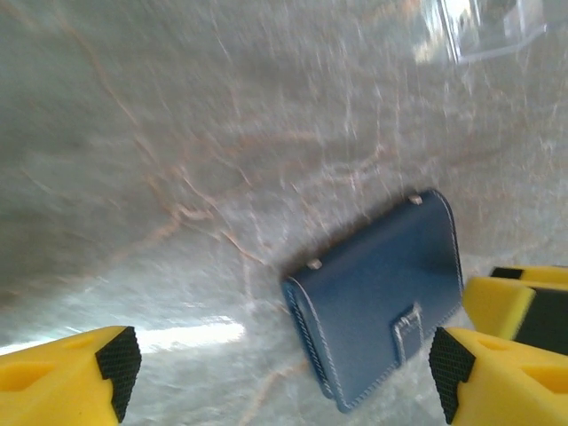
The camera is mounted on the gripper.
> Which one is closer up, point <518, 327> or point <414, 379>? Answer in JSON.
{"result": "point <518, 327>"}
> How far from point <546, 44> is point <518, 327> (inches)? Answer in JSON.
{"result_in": 9}
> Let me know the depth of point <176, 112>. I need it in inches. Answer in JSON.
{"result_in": 5}
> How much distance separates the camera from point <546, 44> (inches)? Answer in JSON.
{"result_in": 10}
